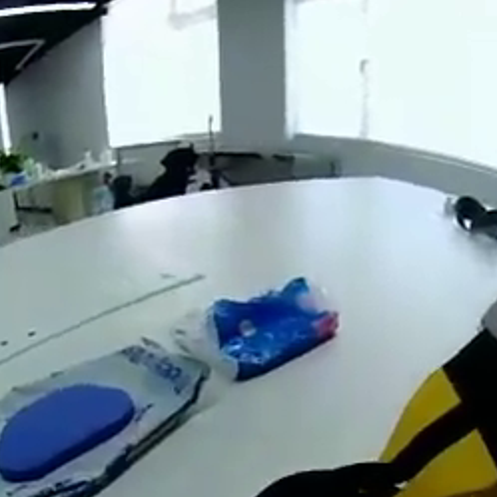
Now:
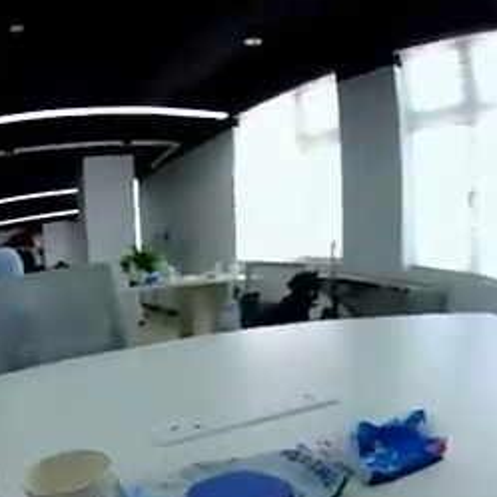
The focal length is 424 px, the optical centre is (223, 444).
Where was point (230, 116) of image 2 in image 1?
[98, 5]
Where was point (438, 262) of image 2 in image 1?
[325, 130]
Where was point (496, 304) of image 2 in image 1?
[390, 169]
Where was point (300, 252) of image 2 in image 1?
[176, 131]
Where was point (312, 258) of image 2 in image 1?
[189, 135]
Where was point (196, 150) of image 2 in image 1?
[63, 44]
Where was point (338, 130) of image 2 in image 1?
[216, 6]
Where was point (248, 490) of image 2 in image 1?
[76, 413]
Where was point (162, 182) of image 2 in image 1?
[28, 82]
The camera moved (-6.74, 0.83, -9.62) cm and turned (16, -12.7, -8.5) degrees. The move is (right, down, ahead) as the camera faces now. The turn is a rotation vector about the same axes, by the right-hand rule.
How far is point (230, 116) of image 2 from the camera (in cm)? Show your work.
Match in image 1: (98, 5)
Lens distortion: too large to triangulate
Depth by eye ≈ 360.4 cm
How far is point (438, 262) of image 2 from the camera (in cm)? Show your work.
Match in image 1: (325, 130)
Lens distortion: too large to triangulate
Depth by eye ≈ 240.5 cm
